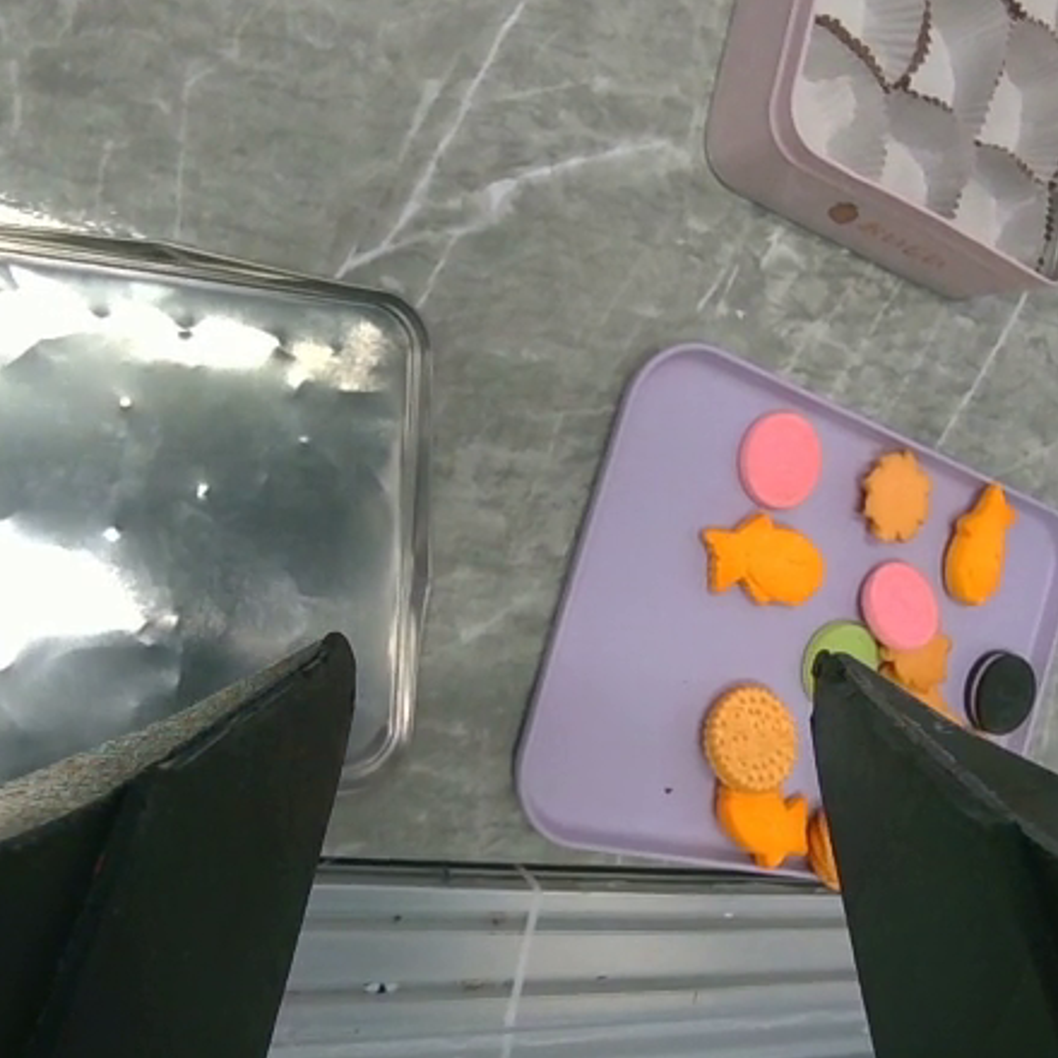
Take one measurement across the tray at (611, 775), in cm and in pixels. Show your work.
Actual size ≈ 22.5 cm
Edge pixels: (634, 855), (821, 402)
Size in the image = √((821 − 634)² + (855 − 402)²) = 490 px
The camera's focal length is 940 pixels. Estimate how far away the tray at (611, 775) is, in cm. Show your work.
Distance = focal length × actual size / size in the image = 940 × 22.5 / 490 = 43.2 cm
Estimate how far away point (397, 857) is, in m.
0.37
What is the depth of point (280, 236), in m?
0.33
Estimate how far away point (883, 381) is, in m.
0.47
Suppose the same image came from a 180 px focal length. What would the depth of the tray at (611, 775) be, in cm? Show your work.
Distance = focal length × actual size / size in the image = 180 × 22.5 / 490 = 8.3 cm
